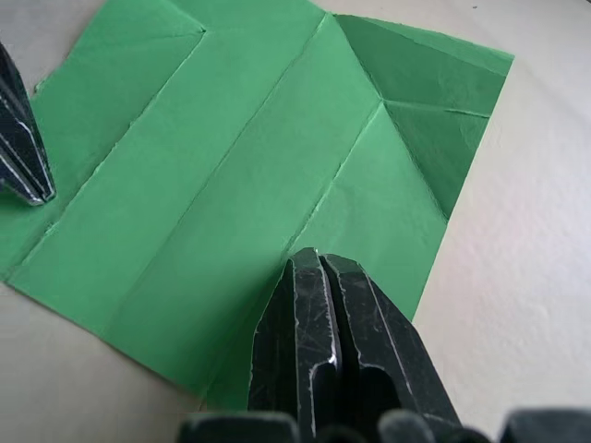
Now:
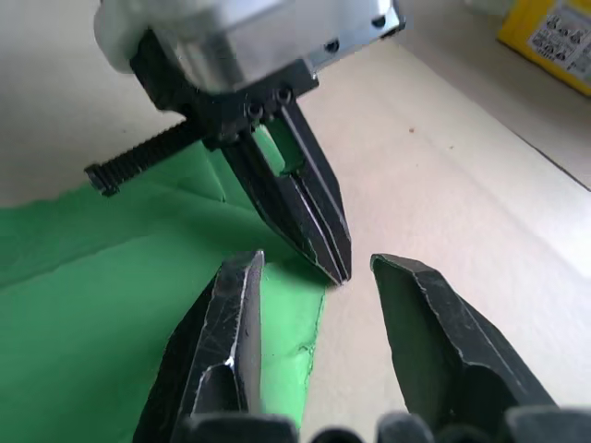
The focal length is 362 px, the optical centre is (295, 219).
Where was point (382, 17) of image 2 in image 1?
out of view
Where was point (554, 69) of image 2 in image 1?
out of view
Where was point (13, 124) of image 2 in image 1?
out of view
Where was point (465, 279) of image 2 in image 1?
[489, 165]
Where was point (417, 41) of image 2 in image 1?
out of view
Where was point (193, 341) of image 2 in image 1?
on the gripper
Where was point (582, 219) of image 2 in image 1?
out of view
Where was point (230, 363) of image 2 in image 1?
on the gripper
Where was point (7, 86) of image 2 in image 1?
out of view
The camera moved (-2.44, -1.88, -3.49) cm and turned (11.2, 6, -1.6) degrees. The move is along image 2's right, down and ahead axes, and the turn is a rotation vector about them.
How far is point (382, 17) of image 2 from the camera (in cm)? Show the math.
Same point in image 1: out of view, so can't triangulate
Estimated depth ~ 10.2 cm
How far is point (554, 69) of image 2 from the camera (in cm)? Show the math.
Same point in image 1: out of view, so can't triangulate
Estimated depth ~ 25.8 cm
